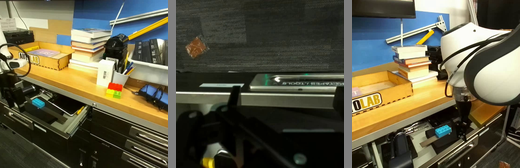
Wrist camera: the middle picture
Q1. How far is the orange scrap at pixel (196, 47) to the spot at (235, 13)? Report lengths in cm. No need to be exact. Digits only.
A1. 36

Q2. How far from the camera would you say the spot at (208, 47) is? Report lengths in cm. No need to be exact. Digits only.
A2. 113

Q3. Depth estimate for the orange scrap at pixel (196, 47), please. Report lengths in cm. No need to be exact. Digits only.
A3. 115

